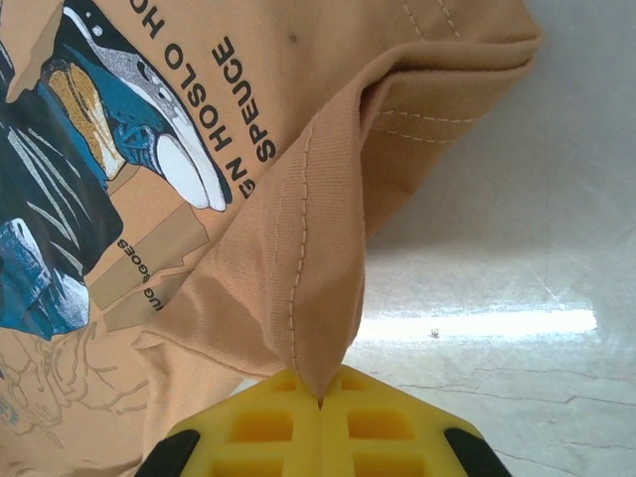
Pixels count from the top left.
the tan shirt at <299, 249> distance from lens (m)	0.083
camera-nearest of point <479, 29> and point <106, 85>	point <479, 29>
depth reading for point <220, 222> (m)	0.139
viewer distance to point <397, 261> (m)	0.115
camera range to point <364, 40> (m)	0.096
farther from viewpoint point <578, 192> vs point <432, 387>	point <432, 387>
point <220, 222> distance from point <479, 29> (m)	0.097
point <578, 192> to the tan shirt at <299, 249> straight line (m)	0.065
